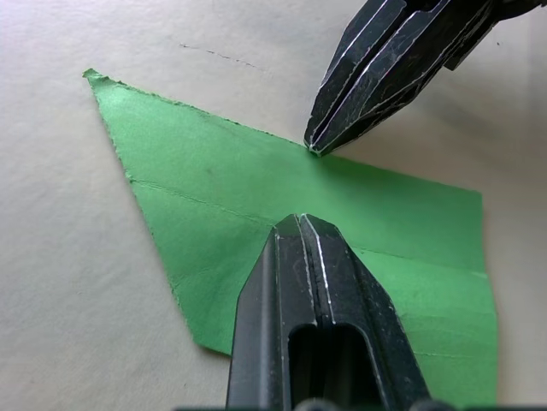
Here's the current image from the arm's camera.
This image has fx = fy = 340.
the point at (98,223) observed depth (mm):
90
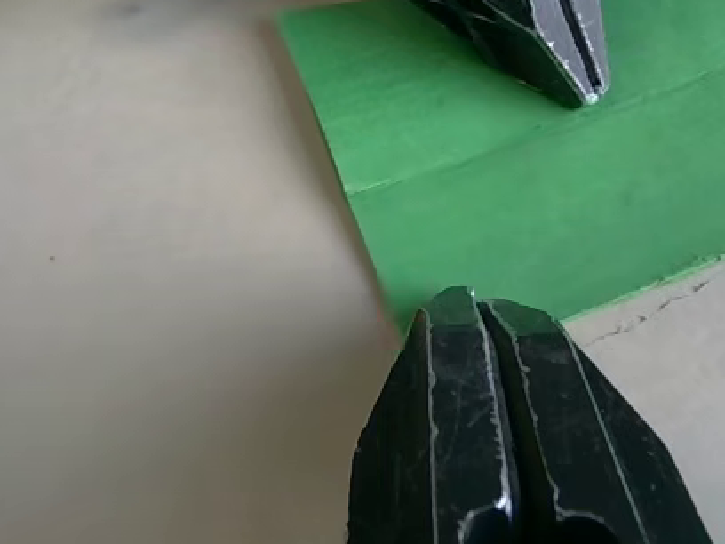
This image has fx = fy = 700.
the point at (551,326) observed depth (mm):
80
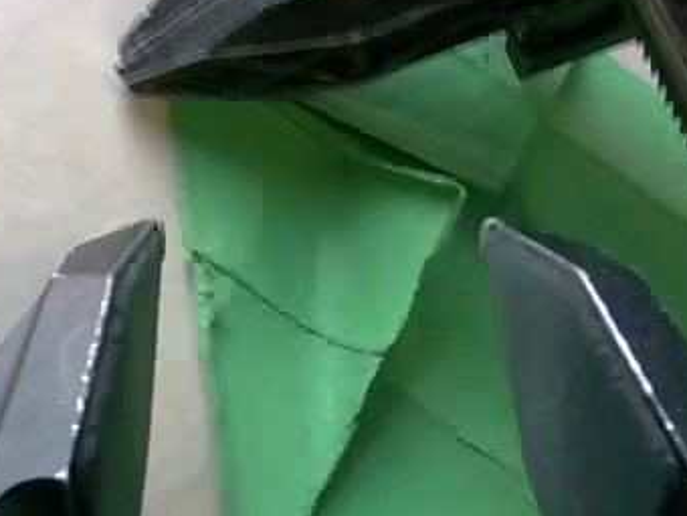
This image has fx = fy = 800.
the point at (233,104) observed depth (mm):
141
